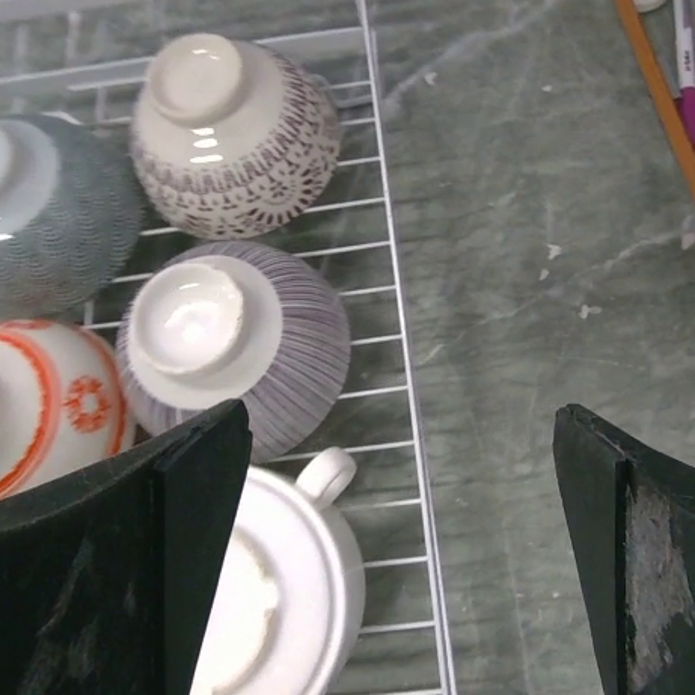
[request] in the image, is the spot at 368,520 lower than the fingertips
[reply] yes
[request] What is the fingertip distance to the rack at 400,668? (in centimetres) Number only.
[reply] 20.4
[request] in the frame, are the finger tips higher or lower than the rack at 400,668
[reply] higher
